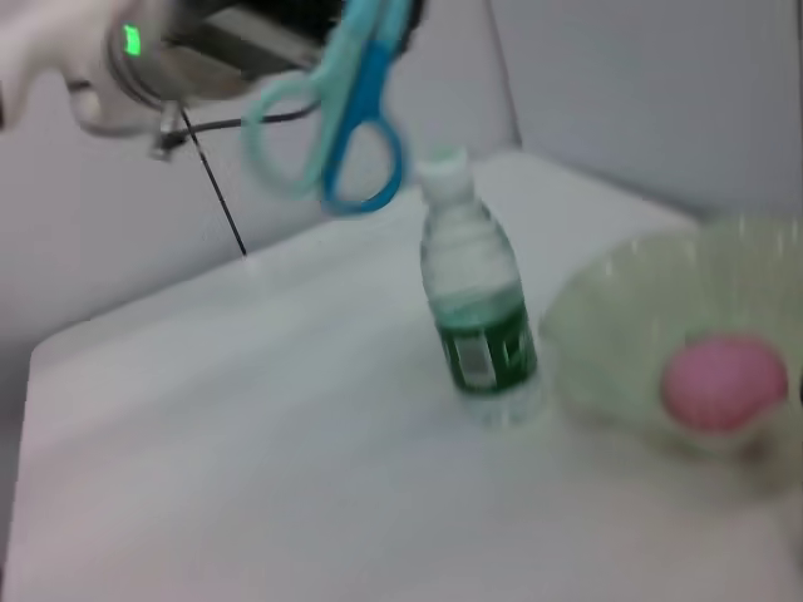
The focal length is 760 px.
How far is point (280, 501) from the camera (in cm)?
49.5
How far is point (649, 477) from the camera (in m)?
0.433
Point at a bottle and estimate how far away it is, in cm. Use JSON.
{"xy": [469, 270], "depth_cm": 45.1}
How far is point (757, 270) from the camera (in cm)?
51.9
